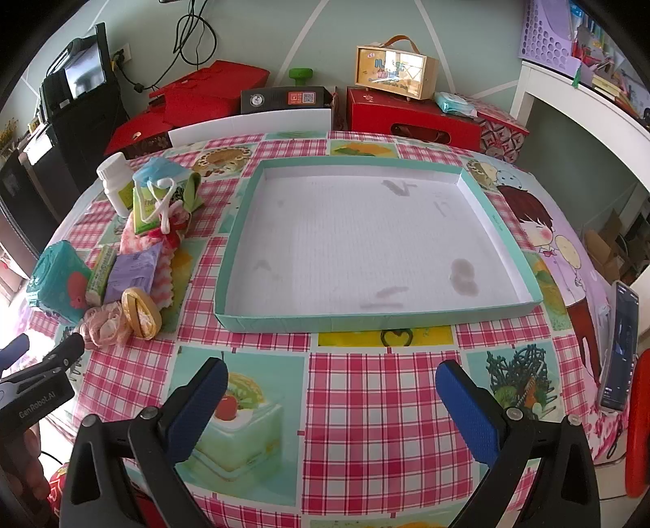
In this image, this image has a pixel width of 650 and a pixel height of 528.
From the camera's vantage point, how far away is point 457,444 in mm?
139

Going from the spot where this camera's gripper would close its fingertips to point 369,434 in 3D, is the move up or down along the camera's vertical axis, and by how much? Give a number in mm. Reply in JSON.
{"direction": "down", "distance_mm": 65}

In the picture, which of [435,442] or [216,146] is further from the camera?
[216,146]

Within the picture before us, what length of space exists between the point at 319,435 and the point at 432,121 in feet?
2.064

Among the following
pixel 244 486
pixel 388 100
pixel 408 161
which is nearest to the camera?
pixel 244 486

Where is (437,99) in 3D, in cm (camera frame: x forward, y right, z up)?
(47.6, 28.7, 49.5)

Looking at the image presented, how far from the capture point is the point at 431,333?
194 millimetres

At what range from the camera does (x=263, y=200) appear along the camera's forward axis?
0.287 metres

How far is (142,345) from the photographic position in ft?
0.609

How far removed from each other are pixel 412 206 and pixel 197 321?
10.60 inches

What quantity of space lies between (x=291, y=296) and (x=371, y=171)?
21.5cm

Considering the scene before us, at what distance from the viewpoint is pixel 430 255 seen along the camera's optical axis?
0.238 meters

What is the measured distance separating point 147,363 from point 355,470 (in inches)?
7.67

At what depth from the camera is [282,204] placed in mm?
282

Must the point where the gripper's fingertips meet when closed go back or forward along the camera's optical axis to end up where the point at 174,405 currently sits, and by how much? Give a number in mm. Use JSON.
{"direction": "back", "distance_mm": 64}

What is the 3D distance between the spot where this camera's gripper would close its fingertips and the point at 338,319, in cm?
4.9

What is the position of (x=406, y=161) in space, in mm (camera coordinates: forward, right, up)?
(303, 106, 174)

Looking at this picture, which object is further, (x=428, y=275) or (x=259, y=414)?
(x=428, y=275)

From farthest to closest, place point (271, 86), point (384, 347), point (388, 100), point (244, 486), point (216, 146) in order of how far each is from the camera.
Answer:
point (271, 86) > point (388, 100) > point (216, 146) > point (384, 347) > point (244, 486)

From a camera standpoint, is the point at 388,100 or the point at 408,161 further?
the point at 388,100

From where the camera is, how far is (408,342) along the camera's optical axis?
0.190m

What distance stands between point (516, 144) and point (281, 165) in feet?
2.268

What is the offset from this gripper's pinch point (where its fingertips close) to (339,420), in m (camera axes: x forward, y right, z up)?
(0.026, 0.006, -0.056)

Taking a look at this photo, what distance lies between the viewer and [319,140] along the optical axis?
0.389 metres

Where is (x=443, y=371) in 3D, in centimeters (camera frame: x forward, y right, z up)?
(9.6, 4.9, -3.7)

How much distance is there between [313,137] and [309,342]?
375 mm

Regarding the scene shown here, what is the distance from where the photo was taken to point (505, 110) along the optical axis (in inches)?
20.70
